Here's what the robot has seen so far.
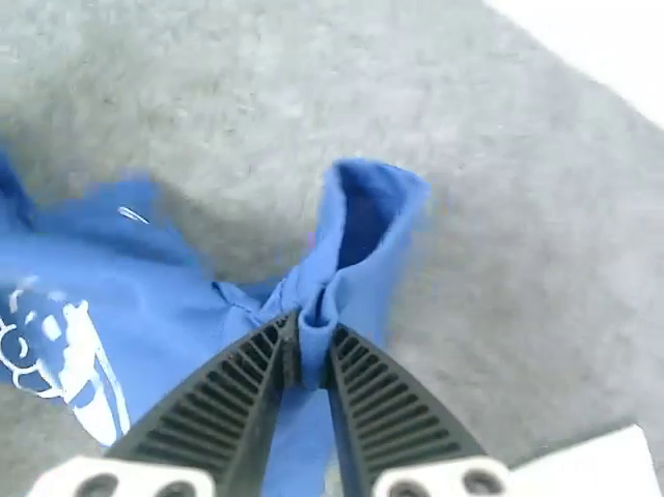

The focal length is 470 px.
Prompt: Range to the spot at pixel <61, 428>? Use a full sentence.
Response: The picture puts the spot at pixel <61, 428> at a depth of 11 inches.

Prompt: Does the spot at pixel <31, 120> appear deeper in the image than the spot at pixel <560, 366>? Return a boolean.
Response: false

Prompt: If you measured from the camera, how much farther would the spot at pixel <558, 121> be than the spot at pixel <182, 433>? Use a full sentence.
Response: The depth of the spot at pixel <558, 121> exceeds that of the spot at pixel <182, 433> by 11 inches.

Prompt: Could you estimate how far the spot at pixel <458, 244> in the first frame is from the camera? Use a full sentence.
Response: The picture puts the spot at pixel <458, 244> in the first frame at a depth of 13 inches.

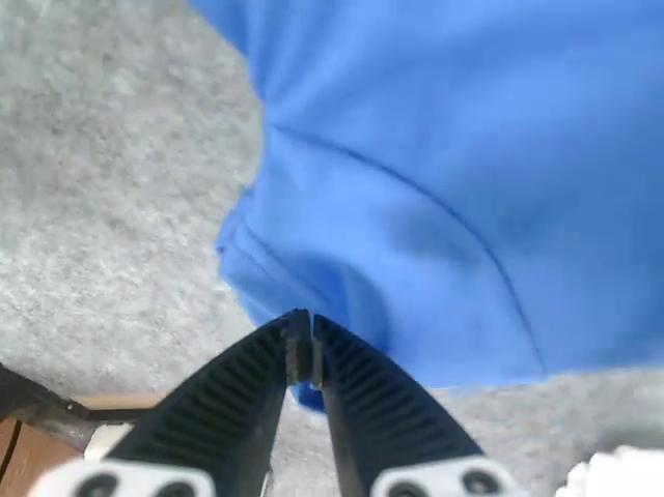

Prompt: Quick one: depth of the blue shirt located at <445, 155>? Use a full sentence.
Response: In this image, the depth of the blue shirt located at <445, 155> is roughly 5 inches.

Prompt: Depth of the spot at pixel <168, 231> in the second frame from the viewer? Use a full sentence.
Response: Looking through the camera, the spot at pixel <168, 231> in the second frame is about 7 inches away.

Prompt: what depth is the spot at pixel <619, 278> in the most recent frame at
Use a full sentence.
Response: The spot at pixel <619, 278> in the most recent frame is at a depth of 6 inches.

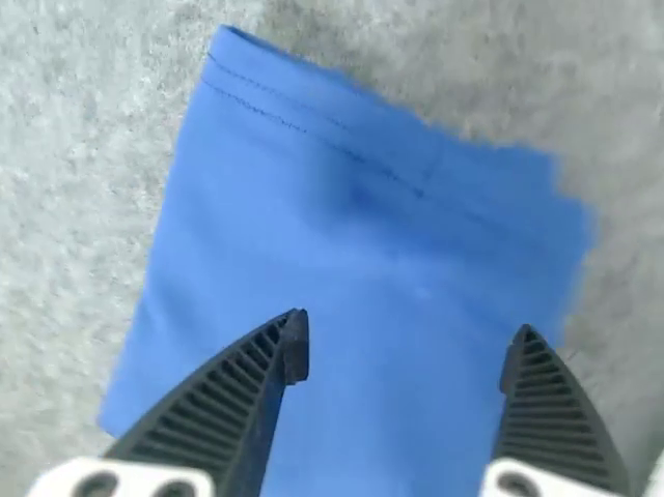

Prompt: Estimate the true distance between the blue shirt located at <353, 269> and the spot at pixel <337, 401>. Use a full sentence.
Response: The distance separating the blue shirt located at <353, 269> and the spot at pixel <337, 401> is roughly 2 inches.

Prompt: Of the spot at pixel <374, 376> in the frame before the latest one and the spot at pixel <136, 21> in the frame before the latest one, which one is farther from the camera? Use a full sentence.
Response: Of the two, the spot at pixel <136, 21> in the frame before the latest one and the spot at pixel <374, 376> in the frame before the latest one, the farther is the spot at pixel <136, 21> in the frame before the latest one.

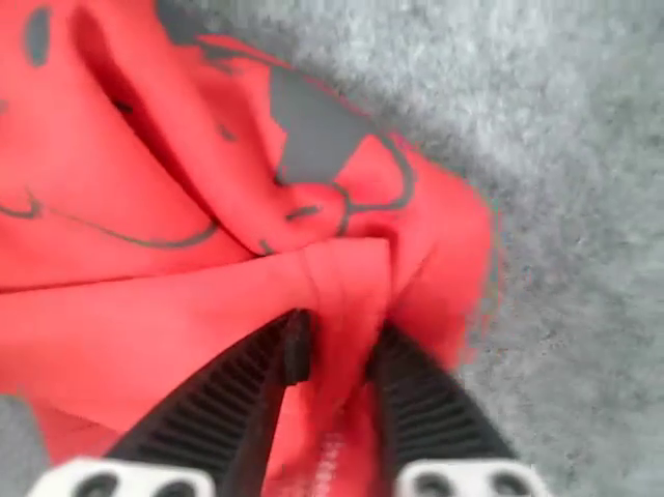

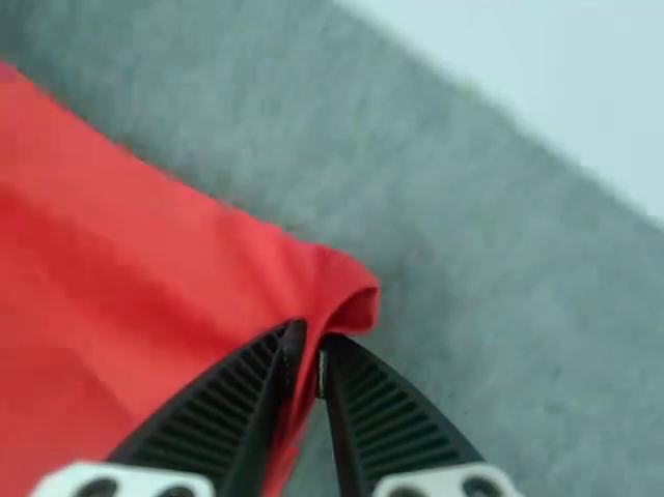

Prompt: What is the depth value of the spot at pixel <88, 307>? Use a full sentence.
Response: The camera is separated from the spot at pixel <88, 307> by 7 inches.

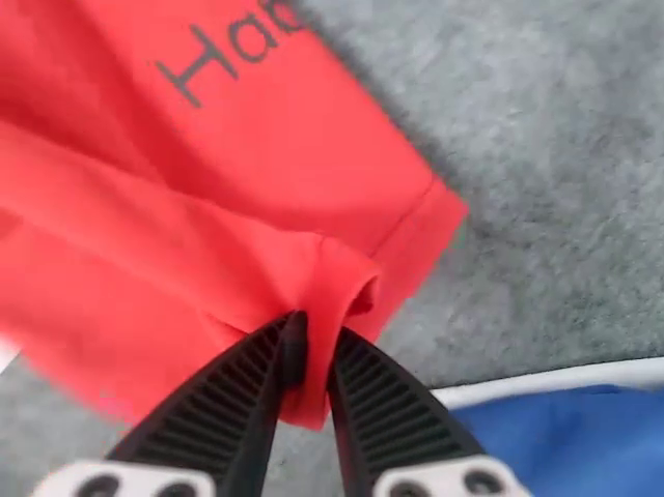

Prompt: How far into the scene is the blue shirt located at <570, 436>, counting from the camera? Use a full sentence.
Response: The camera sees the blue shirt located at <570, 436> at a depth of 7 inches.

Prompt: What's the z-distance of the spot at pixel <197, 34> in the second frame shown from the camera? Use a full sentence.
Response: Relative to the camera, the spot at pixel <197, 34> in the second frame shown sits at a depth of 5 inches.

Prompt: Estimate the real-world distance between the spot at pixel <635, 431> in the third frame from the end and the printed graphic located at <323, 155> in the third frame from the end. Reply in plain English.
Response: Straight-line distance, the spot at pixel <635, 431> in the third frame from the end to the printed graphic located at <323, 155> in the third frame from the end: 6 inches.

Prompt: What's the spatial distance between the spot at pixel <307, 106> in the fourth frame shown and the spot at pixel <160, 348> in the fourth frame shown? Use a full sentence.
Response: Between the spot at pixel <307, 106> in the fourth frame shown and the spot at pixel <160, 348> in the fourth frame shown, the distance is 3 inches.

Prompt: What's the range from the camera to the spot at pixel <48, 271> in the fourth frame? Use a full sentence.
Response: The spot at pixel <48, 271> in the fourth frame sits 5 inches from the camera.

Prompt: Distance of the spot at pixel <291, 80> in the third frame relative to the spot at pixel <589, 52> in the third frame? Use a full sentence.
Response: Taking depth into account, the spot at pixel <589, 52> in the third frame and the spot at pixel <291, 80> in the third frame are 4 inches apart.

